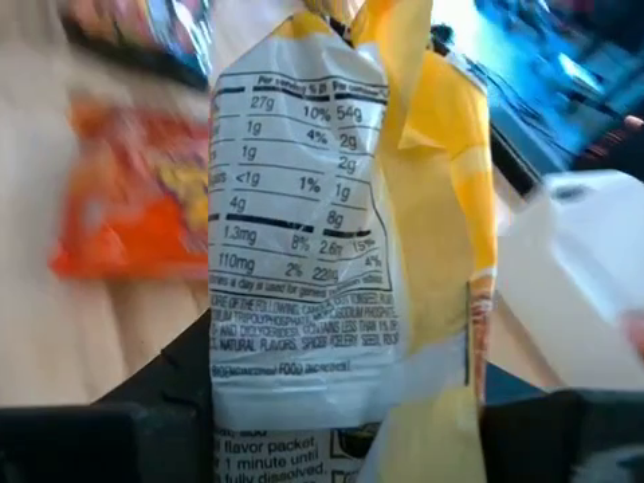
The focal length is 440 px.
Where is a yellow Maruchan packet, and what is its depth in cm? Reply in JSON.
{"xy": [353, 227], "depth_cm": 6.7}
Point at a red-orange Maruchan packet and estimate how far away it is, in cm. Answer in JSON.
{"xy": [133, 232], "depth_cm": 22.3}
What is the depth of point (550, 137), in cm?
265.7
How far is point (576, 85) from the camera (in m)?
3.07
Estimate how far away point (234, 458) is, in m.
0.06
